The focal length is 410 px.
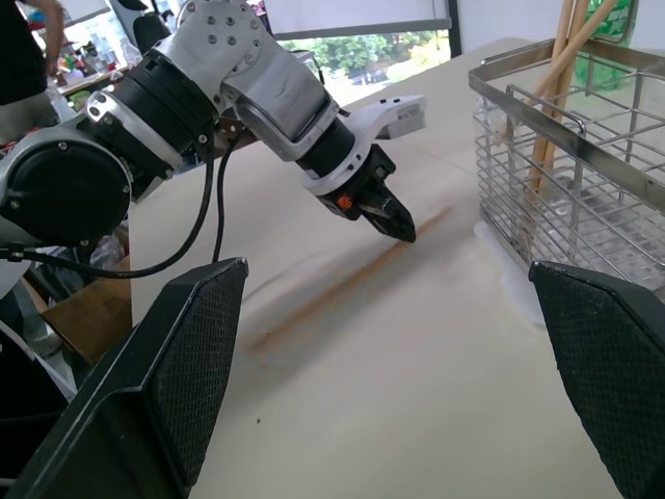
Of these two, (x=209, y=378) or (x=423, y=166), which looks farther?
(x=423, y=166)

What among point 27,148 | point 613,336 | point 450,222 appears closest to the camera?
point 613,336

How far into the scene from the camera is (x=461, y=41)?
1175 millimetres

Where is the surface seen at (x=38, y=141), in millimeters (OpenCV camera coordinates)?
(-156, -58, 219)

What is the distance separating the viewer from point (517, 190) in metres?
0.284

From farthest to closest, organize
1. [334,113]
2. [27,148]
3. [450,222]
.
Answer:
[450,222] > [334,113] > [27,148]

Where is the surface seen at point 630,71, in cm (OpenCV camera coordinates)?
(18.1, -10.7, 24.3)

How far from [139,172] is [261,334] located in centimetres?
15.7

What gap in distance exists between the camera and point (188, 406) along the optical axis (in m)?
0.067

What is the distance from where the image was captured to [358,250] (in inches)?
15.55

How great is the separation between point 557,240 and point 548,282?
191 millimetres

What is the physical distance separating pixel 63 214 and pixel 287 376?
0.586 feet

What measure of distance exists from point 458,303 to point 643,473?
0.253 metres

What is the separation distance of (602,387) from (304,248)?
0.354 meters

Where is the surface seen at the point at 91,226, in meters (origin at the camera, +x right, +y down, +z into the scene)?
(-0.139, -0.014, 0.240)

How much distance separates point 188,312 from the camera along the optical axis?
2.71 inches

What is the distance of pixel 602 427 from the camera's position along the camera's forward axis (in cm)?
7.4

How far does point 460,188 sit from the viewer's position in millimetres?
435

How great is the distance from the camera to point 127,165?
0.830 feet

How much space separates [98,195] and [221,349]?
19.6 cm

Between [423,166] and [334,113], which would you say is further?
[423,166]

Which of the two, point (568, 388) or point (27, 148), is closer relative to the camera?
point (568, 388)

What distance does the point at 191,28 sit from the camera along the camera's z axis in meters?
0.246
